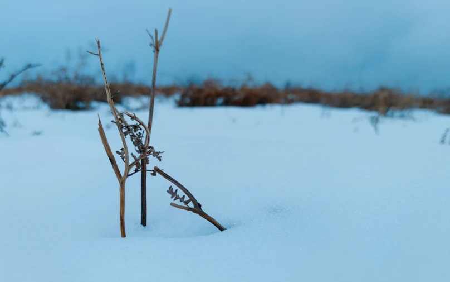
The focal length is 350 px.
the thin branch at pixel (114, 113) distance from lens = 21.7 in
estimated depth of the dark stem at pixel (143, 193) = 24.8 in
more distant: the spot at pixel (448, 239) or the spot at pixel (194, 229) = the spot at pixel (194, 229)
